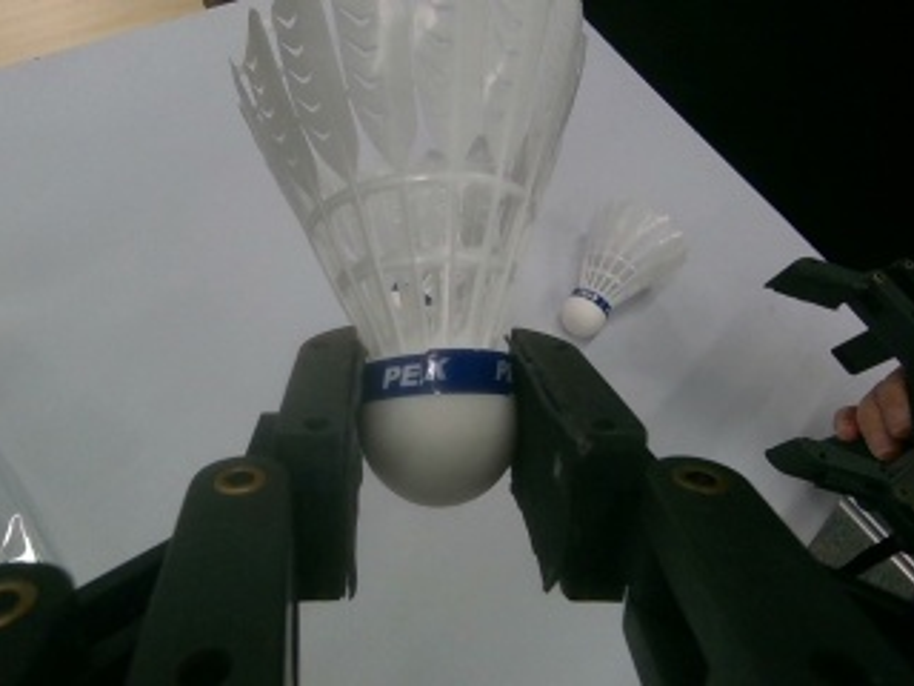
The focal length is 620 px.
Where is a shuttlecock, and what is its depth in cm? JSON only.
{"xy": [632, 241], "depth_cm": 36.4}
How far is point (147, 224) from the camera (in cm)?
33.3
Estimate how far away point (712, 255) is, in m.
0.441
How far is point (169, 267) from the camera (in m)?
0.327
